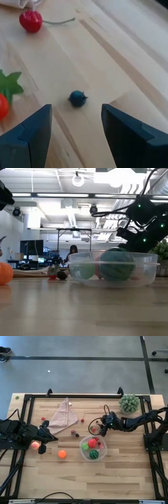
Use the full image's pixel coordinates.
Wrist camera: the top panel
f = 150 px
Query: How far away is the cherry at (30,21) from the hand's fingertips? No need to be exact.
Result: Measured at the fingertips, my distance to the cherry at (30,21) is 12cm.
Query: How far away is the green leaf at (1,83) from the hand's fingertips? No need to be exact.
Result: Measured at the fingertips, my distance to the green leaf at (1,83) is 8cm.
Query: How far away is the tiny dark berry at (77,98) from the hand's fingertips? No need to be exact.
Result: Measured at the fingertips, my distance to the tiny dark berry at (77,98) is 3cm.
